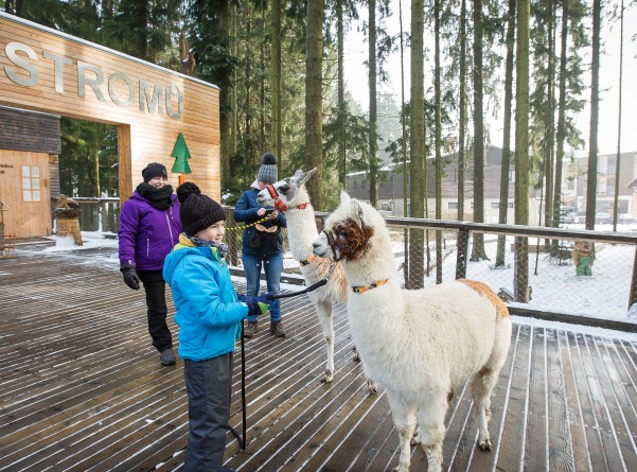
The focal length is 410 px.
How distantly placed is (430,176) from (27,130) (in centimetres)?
2578

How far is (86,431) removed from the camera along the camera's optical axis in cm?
274

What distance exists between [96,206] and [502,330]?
17.1m

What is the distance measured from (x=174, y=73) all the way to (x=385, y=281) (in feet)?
28.6

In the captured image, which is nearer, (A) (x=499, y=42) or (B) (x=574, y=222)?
(A) (x=499, y=42)

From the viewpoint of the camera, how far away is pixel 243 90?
787 inches

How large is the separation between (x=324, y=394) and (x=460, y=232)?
3.34 meters

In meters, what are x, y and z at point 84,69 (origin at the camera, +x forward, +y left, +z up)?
(7.37, 4.09, 2.89)

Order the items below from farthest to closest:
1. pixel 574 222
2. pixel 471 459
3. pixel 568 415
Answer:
pixel 574 222
pixel 568 415
pixel 471 459

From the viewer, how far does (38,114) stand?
47.0 ft

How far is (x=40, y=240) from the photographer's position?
13.6 m

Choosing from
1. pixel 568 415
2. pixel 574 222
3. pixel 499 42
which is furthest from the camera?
pixel 574 222

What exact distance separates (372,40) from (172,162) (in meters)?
12.0

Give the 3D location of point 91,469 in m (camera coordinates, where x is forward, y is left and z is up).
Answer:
(2.33, 1.32, -1.36)

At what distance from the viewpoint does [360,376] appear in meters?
3.71

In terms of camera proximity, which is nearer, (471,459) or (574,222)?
(471,459)

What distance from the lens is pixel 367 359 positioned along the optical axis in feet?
7.29

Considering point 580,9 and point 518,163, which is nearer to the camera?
point 518,163

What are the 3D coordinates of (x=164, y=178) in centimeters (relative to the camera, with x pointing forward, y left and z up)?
(376, 139, 51)

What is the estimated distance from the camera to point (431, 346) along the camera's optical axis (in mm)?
2224

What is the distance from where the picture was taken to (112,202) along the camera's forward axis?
51.0 ft

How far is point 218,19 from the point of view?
14.7 meters

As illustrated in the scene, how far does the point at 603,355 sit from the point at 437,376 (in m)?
3.16
